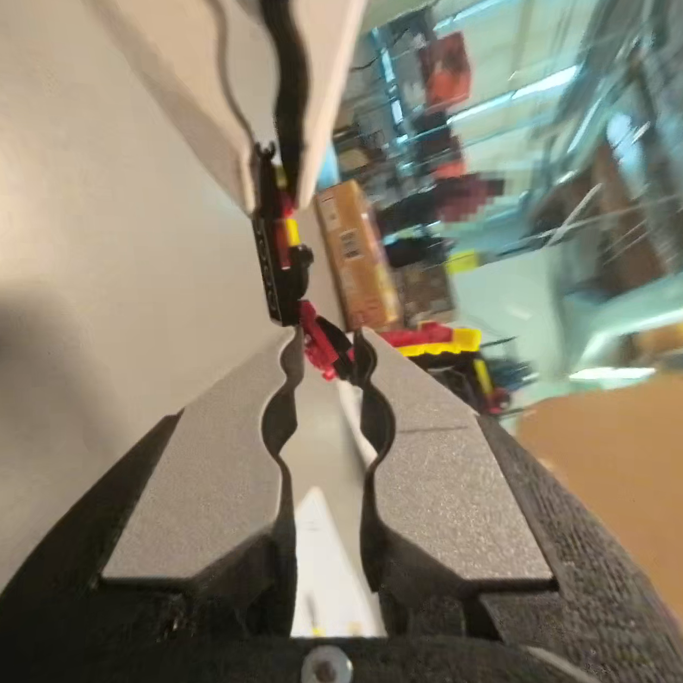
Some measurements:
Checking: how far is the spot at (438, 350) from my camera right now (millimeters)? 155 millimeters.
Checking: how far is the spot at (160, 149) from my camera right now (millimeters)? 206 millimeters.
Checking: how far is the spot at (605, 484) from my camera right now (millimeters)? 434 millimeters.
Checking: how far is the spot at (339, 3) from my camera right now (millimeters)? 105 millimeters.
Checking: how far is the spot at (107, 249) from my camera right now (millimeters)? 154 millimeters.
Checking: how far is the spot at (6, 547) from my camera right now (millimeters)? 94 millimeters.
